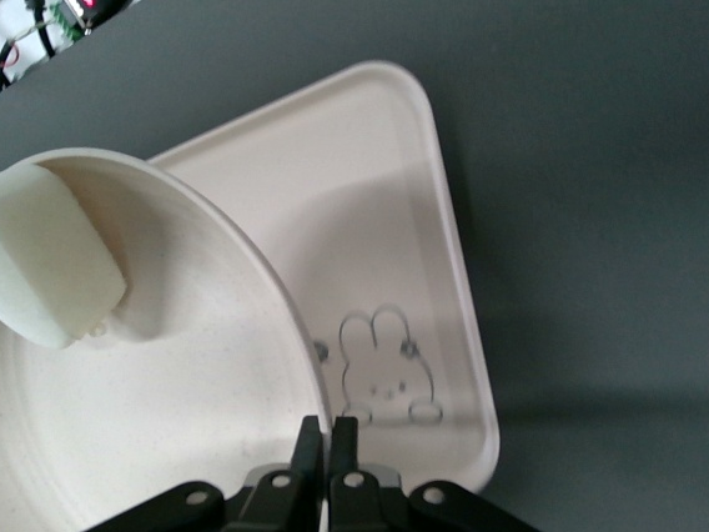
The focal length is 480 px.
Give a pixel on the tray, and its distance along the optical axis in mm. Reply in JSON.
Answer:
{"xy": [373, 230], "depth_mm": 255}

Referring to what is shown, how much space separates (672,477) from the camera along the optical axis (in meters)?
0.202

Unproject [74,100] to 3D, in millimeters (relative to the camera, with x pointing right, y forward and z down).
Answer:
(-209, 361, -124)

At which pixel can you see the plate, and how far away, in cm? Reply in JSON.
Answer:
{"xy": [136, 455], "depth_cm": 21.3}

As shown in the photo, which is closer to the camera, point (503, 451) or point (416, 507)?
point (416, 507)

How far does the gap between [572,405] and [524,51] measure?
163mm

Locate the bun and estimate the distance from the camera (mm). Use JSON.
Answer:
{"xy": [30, 261], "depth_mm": 169}

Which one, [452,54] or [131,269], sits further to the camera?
[452,54]

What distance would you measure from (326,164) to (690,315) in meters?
0.185

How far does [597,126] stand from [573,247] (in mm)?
53

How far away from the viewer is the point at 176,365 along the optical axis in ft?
0.654

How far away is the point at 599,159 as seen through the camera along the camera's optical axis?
0.210 metres

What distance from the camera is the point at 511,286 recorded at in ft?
0.752

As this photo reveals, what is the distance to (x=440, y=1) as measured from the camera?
238 millimetres

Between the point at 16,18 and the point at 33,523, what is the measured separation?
41.3 centimetres

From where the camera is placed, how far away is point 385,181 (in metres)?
0.251

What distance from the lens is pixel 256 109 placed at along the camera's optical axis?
28.8cm

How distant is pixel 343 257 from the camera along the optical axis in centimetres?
26.4

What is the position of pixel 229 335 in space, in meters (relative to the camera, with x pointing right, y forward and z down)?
(-0.049, 0.187, 0.027)

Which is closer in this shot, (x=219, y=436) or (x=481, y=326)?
(x=219, y=436)
